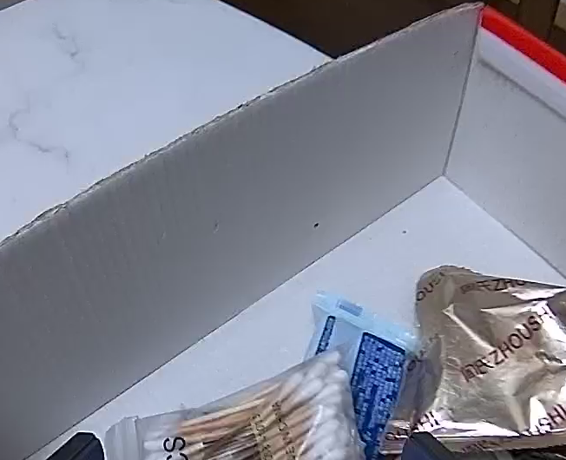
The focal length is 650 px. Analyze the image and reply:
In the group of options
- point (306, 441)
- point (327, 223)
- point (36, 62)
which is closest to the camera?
point (306, 441)

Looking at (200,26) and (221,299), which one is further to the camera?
(200,26)

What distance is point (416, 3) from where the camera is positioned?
6.289ft

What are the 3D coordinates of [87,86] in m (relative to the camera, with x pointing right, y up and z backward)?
(-0.128, 0.096, -0.407)

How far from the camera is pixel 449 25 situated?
26.6cm

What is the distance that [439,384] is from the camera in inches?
9.43

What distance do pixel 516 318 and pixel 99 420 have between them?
176 millimetres

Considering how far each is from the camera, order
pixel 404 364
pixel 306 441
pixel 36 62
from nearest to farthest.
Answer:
pixel 306 441
pixel 404 364
pixel 36 62

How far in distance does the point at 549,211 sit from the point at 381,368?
120 mm

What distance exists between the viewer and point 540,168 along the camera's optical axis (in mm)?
291

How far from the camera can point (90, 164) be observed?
14.20 inches

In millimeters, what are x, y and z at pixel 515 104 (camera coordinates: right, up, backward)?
(107, 59, -283)

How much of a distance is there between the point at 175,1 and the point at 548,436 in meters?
0.403

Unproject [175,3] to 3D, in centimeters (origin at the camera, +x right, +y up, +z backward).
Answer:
(-8.0, 17.5, -47.2)

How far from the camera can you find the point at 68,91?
40.4 cm

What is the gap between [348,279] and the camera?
12.12 inches

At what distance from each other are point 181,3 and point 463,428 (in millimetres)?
377

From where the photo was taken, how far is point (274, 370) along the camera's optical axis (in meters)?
0.275

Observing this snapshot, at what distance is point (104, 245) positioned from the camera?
20.6 cm

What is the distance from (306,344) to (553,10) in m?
0.543

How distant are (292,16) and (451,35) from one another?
1673 mm

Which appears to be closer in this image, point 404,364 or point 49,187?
point 404,364

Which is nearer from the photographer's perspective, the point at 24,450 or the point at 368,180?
the point at 24,450
